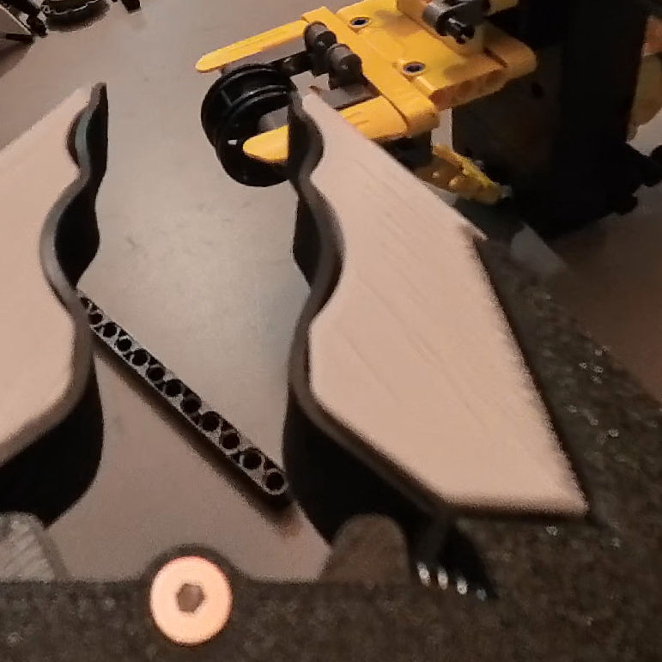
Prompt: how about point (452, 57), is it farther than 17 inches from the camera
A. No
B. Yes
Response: A

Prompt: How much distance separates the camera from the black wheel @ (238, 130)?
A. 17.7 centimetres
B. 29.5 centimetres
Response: A

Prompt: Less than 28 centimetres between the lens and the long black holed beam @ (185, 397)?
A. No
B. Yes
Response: B

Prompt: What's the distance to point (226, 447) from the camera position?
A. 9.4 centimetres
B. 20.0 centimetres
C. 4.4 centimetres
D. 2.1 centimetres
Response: B

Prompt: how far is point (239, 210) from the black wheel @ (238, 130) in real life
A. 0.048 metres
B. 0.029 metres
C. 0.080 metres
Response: C

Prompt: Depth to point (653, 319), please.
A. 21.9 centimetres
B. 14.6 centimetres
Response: A

